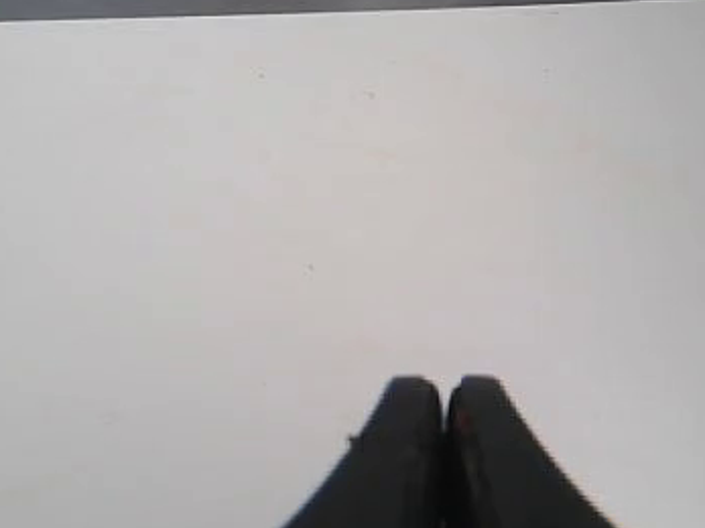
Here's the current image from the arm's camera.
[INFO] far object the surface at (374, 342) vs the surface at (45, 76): The surface at (45, 76).
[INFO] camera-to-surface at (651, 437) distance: 38.6cm.
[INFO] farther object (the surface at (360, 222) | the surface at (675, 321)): The surface at (360, 222).
